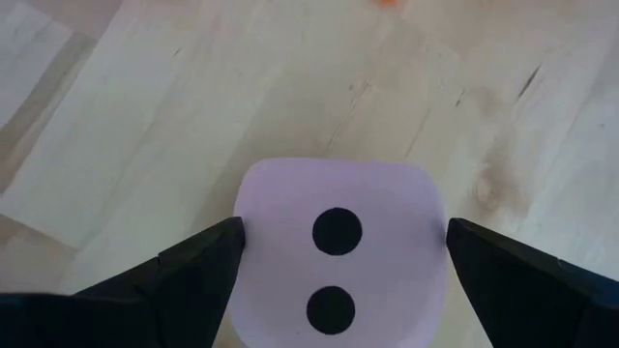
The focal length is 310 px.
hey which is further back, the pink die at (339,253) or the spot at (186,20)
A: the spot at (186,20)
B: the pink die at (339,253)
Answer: A
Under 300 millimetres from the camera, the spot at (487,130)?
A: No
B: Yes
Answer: B
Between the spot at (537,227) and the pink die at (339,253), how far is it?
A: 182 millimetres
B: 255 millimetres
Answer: A
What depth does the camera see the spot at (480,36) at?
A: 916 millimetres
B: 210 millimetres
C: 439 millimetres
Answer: B
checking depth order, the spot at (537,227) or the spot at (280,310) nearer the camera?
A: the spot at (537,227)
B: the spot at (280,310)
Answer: B
